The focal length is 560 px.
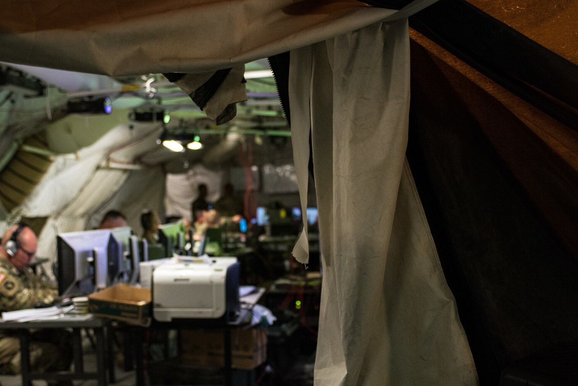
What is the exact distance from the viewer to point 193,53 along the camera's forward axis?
1.50m

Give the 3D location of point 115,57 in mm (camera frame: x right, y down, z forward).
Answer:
(-458, -355, 1467)

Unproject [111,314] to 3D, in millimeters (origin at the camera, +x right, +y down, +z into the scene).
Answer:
(-1230, 844, 3789)

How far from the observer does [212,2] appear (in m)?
1.49

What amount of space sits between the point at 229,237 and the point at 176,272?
5567 millimetres

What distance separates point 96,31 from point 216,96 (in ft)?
1.44

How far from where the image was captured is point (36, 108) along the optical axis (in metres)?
6.91

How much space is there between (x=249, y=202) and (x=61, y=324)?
912cm

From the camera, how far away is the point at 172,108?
835 cm

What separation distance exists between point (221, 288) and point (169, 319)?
0.42m

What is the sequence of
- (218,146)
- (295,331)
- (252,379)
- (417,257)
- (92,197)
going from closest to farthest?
(417,257) < (252,379) < (295,331) < (92,197) < (218,146)

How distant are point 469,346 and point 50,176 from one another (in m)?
8.62

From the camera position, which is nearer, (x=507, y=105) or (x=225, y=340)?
(x=507, y=105)

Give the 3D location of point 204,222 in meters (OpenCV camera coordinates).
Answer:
(-1.46, 0.50, 9.51)

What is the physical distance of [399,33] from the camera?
1564 mm

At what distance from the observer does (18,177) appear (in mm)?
8019

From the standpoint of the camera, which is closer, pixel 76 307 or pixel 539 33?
pixel 539 33

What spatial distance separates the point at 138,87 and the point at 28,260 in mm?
2134

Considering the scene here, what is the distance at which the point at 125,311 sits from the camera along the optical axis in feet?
12.3

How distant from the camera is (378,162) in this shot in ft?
5.07

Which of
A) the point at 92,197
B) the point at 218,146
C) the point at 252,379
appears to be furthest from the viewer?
the point at 218,146

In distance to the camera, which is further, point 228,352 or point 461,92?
point 228,352

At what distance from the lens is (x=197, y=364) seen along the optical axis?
13.7 feet
